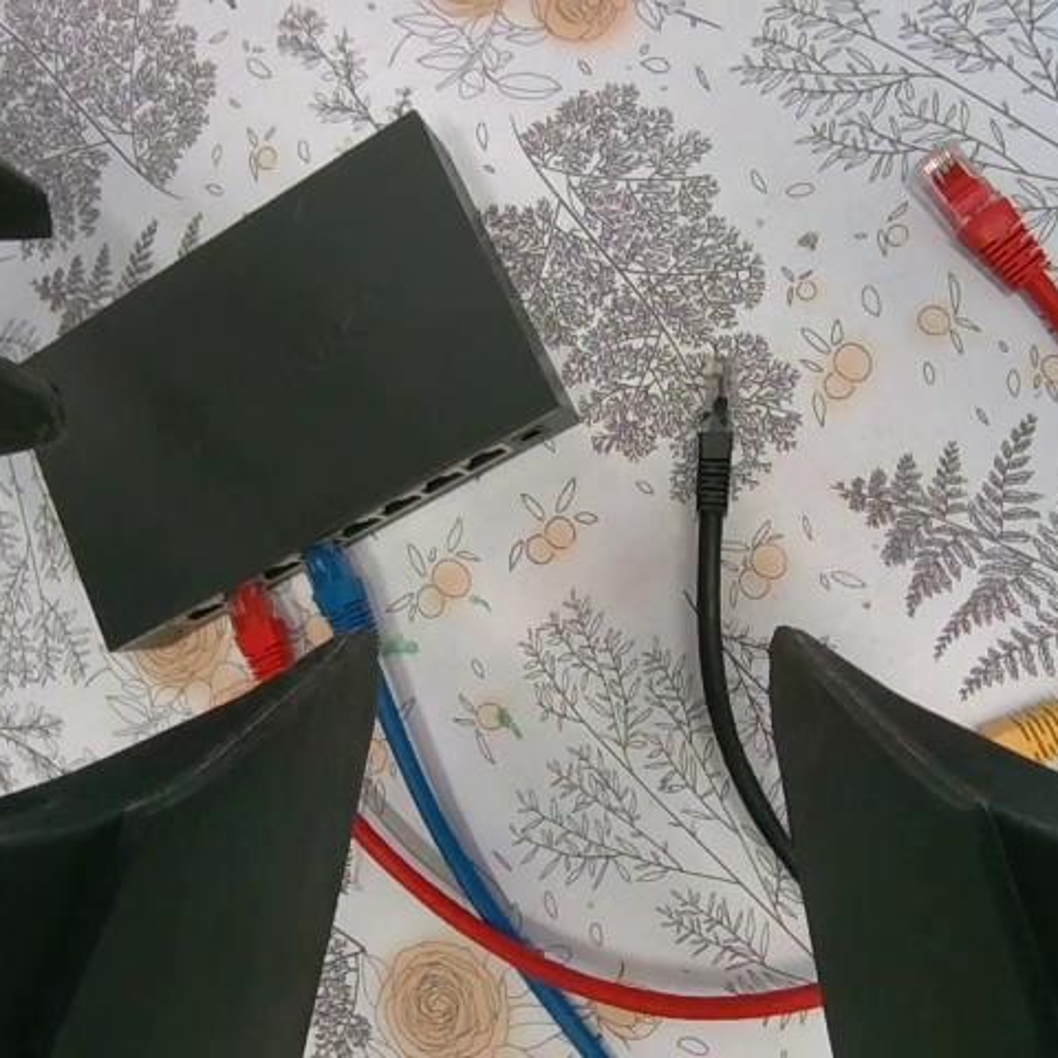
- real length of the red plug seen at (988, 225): 1.7 inches.
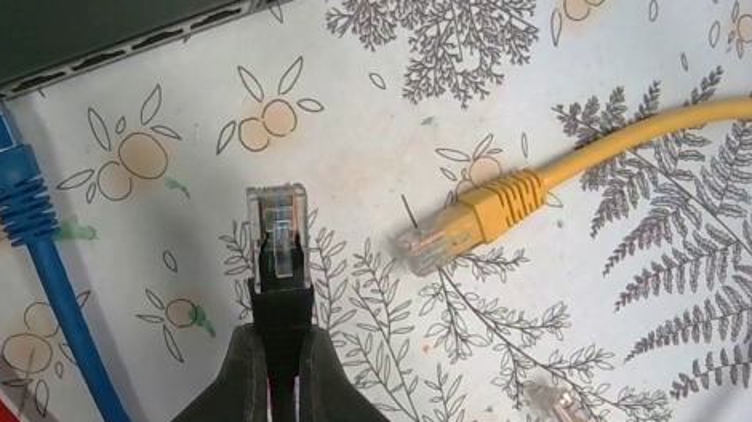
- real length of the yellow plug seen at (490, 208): 1.7 inches.
